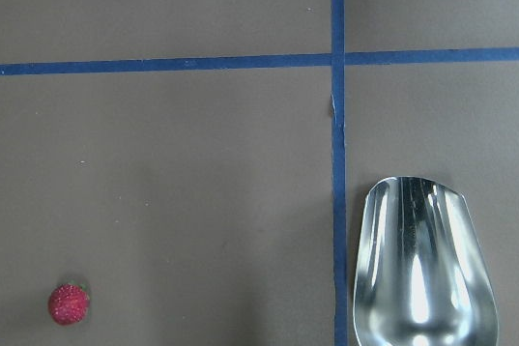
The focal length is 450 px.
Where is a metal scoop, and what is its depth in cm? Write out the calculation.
Location: (423, 277)
Edges: (356, 273), (486, 273)
Span in the image = 486 − 356 = 130 px
Real span ≈ 9.3 cm
Depth = focal length × real span ÷ span in the image = 450 × 9.3 ÷ 130 = 32.2 cm
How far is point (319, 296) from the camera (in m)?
0.356
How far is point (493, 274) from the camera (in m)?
0.342
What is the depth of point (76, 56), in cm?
38.5
